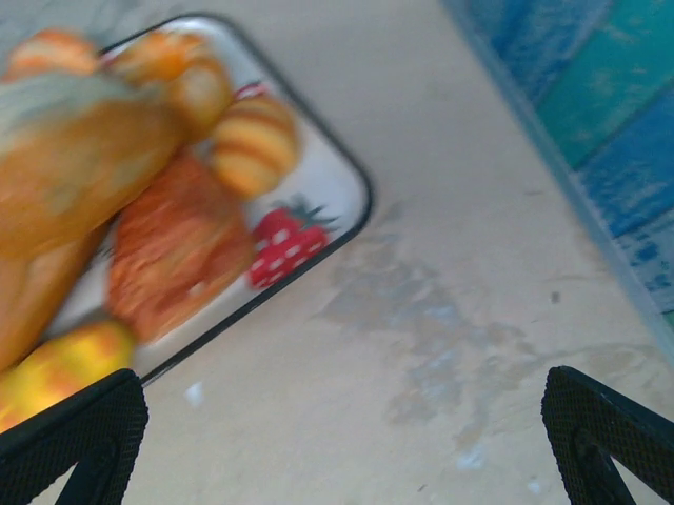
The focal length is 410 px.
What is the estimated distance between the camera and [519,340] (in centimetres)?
31.6

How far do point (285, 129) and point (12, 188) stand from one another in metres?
0.173

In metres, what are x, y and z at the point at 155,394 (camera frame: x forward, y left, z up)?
(0.278, 0.123, -0.098)

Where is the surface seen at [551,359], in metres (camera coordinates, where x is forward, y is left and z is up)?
(0.313, -0.164, -0.084)

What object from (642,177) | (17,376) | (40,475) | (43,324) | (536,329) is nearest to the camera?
(40,475)

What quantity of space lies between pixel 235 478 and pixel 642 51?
43.7 centimetres

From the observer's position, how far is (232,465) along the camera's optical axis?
268mm

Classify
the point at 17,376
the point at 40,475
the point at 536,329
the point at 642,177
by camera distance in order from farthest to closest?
the point at 642,177 → the point at 536,329 → the point at 17,376 → the point at 40,475

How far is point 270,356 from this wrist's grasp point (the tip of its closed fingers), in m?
0.209

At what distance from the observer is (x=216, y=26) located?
38.0 cm

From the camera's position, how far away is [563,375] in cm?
8.7

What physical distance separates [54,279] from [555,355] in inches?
13.98

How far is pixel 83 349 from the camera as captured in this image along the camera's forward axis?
9.48 inches

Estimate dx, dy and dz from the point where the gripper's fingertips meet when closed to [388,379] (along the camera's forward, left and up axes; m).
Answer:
(0.201, -0.035, -0.060)

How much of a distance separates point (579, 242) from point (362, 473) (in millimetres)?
259

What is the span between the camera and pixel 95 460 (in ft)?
0.272

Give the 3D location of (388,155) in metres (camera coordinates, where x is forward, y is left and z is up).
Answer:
(0.364, -0.045, 0.084)

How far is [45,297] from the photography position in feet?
0.831

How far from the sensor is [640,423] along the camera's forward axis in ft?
0.216

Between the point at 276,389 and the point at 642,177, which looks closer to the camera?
the point at 276,389

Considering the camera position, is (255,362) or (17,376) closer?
(17,376)

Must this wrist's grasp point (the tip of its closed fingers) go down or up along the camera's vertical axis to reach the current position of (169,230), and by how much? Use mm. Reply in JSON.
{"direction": "up", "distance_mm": 45}

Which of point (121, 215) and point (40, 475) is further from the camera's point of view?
point (121, 215)

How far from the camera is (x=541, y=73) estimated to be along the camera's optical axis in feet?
1.387

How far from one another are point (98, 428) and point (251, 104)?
273 mm

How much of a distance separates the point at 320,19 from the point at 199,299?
30.9 cm

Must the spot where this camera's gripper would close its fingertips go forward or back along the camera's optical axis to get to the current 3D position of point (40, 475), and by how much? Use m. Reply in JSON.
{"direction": "back", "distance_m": 0.031}
